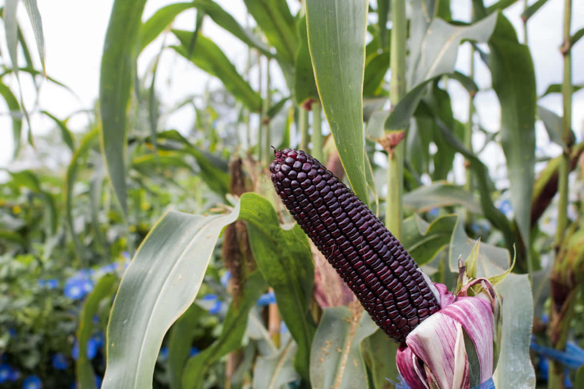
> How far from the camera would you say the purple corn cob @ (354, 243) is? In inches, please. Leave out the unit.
12.2
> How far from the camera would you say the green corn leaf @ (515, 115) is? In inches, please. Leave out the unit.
19.5
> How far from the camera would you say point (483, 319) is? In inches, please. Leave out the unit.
11.6
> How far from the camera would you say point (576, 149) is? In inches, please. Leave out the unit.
21.8
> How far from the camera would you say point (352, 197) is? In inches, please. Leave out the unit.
12.3
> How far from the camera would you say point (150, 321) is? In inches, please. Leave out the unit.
12.1
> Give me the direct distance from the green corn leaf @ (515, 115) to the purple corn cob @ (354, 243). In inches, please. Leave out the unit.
11.8
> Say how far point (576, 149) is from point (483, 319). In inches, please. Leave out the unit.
14.6
